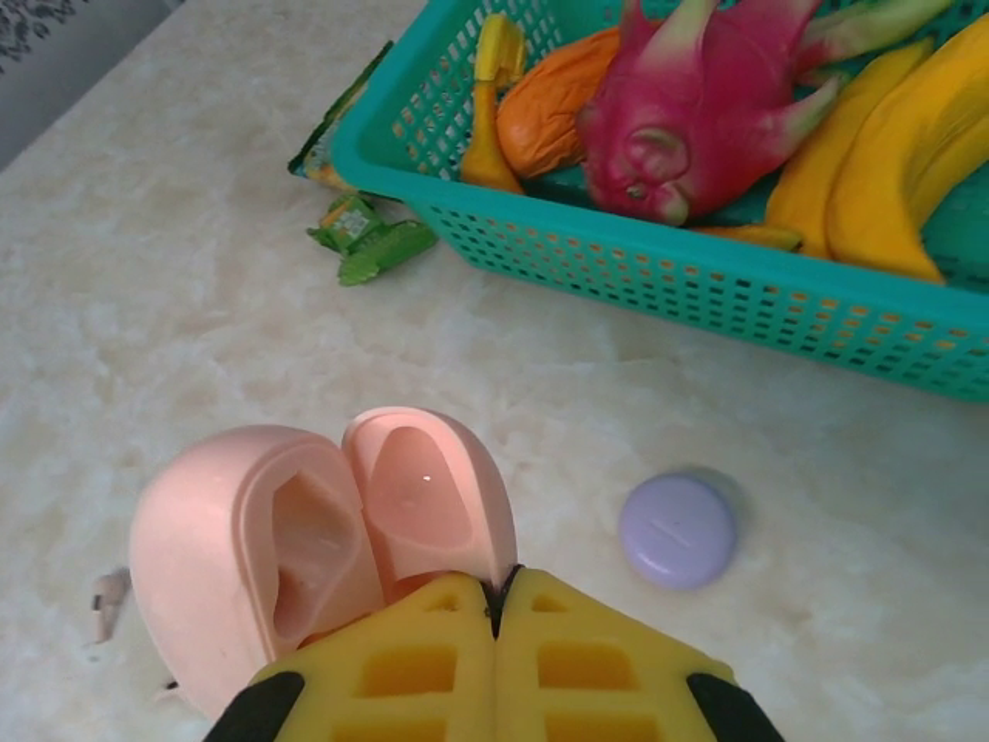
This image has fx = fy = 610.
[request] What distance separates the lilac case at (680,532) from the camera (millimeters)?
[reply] Approximately 253 mm.
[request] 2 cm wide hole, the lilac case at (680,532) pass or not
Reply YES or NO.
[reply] NO.
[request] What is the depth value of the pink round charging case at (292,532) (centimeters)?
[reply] Approximately 8.2 cm.
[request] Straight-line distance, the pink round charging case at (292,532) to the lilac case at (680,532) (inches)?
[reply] Approximately 8.1 in.
